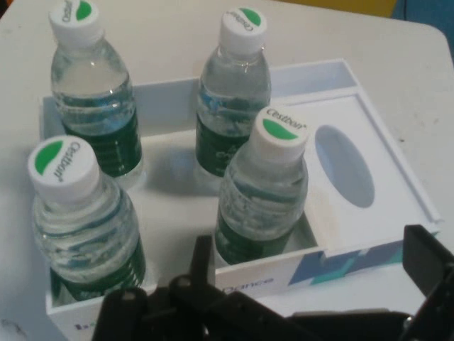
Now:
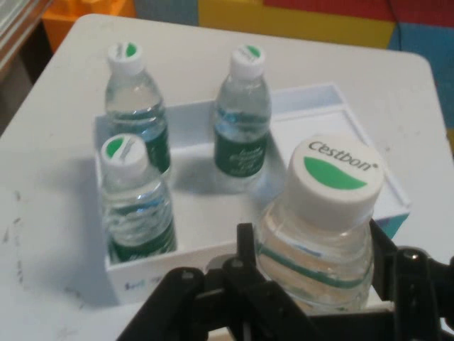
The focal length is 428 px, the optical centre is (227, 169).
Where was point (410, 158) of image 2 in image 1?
[428, 153]
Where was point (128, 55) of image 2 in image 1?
[79, 17]
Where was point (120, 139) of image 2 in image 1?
[58, 144]
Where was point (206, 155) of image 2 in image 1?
[188, 146]
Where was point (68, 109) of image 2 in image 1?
[16, 83]
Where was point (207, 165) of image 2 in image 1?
[188, 159]
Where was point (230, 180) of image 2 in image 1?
[215, 179]
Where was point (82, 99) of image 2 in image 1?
[35, 70]
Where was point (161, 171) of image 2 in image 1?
[129, 168]
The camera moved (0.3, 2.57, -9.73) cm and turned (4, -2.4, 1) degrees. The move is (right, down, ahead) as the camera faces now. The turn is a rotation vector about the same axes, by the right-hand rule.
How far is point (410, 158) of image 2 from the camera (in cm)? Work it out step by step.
Match in image 1: (428, 153)
Lens distortion: small
Corrected for the turn = (428, 153) rotated by (-4, 2.4, -1) degrees = (450, 179)
Shift in x = 450 - 410 = 40 px
Pixels from centre = 450 - 227 = 223 px
Depth = (focal length * move right - pixels from centre * move ahead) / shift = (428 * 0.3 - 223 * (-9.73)) / 40 = (128.4 - (-2169.79)) / 40 = 2298.19 / 40 = 57.5 cm
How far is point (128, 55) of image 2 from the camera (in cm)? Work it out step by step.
Match in image 1: (79, 17)
Lens distortion: small
Corrected for the turn = (79, 17) rotated by (-4, 2.4, -1) degrees = (99, 54)
Shift in x = 99 - 128 = -29 px
Pixels from centre = 99 - 227 = -128 px
Depth = (focal length * move right - pixels from centre * move ahead) / shift = (428 * 0.3 - (-128) * (-9.73)) / (-29) = (128.4 - 1245.44) / (-29) = -1117.04 / (-29) = 38.5 cm
